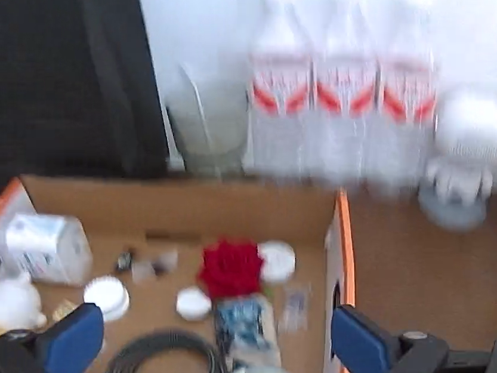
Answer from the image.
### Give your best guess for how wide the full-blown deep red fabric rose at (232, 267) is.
51 mm

